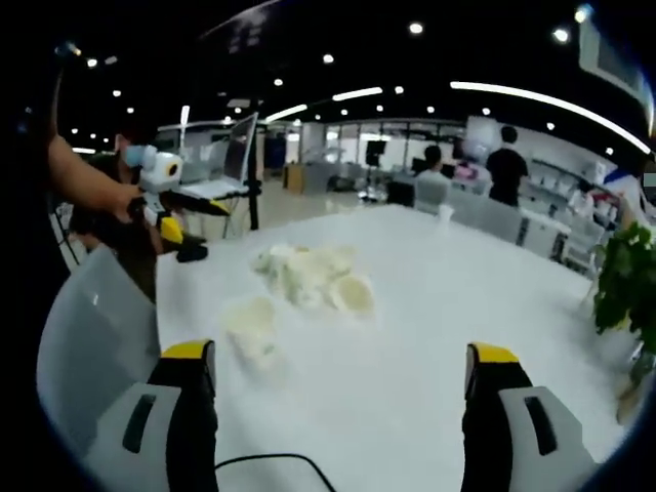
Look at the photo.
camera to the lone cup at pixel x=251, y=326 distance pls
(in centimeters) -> 23.7 centimeters
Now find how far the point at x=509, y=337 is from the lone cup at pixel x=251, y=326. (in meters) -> 0.445 meters
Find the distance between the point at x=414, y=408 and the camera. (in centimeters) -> 20.3 centimeters
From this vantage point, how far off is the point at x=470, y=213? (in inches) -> 39.0 inches
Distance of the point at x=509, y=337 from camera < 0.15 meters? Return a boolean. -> false
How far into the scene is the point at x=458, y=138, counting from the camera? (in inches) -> 95.1 inches
